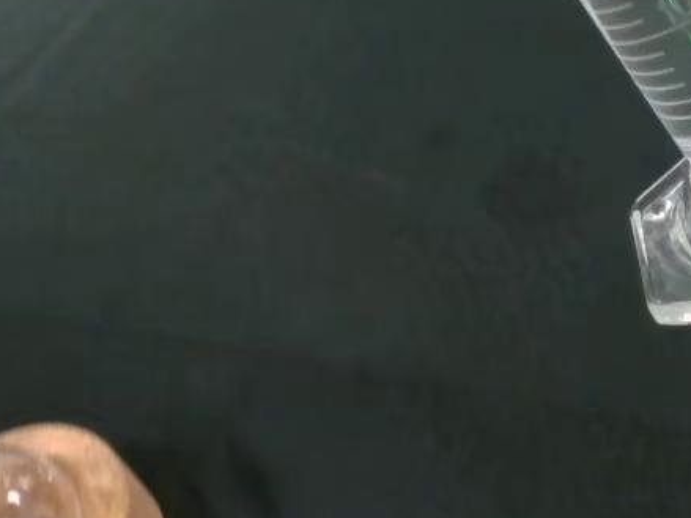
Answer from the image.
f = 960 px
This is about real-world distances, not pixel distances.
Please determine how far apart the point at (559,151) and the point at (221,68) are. approx. 18.5 centimeters
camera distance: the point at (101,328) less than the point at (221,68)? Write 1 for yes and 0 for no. 1
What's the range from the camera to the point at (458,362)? approx. 31.0 centimeters
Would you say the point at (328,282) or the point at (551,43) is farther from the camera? the point at (551,43)
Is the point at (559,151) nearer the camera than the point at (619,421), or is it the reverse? the point at (619,421)
